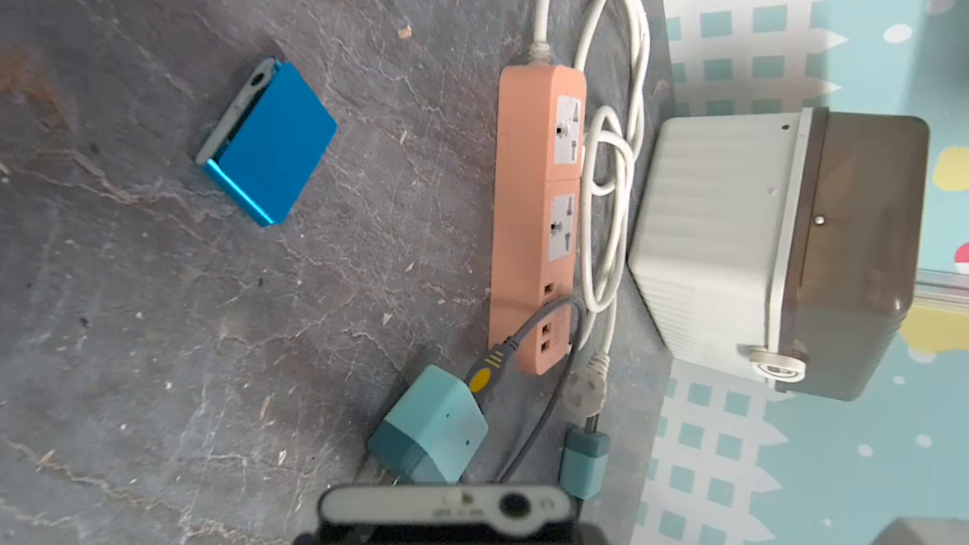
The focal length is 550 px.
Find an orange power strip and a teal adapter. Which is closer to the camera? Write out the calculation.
Orange power strip: pixel (538, 90), depth ≈ 28.0 cm
Teal adapter: pixel (428, 437), depth ≈ 22.8 cm
Compare the depths: 22.8 < 28.0
Closer to the camera: teal adapter
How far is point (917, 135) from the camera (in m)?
0.457
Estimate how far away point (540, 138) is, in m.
0.282
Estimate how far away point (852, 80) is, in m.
0.581
